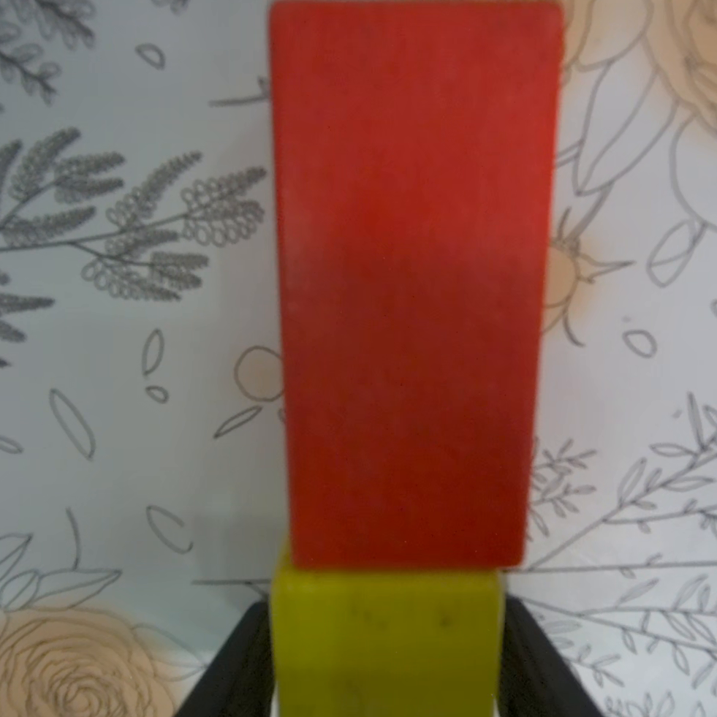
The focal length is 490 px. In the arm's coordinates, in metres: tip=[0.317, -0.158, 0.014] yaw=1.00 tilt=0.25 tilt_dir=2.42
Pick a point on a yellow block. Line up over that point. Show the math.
Yellow block: at (387, 645)
Spot straight below the gripper: (378, 623)
Offset right in the picture ≈ 0.000 m
Offset up in the picture ≈ 0.020 m, after correcting for the viewing angle (in raw pixels, the point is below the landing spot)
Picture right, in the arm's axes = (cos(yaw), sin(yaw)) = (cos(1.00), sin(1.00)) = (0.540, 0.841)
Picture up, in the arm's axes = (-sin(yaw), cos(yaw)) = (-0.841, 0.540)
Move = offset right × picture right + offset up × picture up = 0.000 × (0.540, 0.841) + 0.020 × (-0.841, 0.540) = (-0.017, 0.011) m
Target = tip + move = (0.317, -0.158) + (-0.017, 0.011) = (0.300, -0.147) m
Length of the move = √((-0.017)² + 0.011²) = 0.02025 m
Lined up already (within 0.02 m)? 0.02025 ≥ 0.02, so no
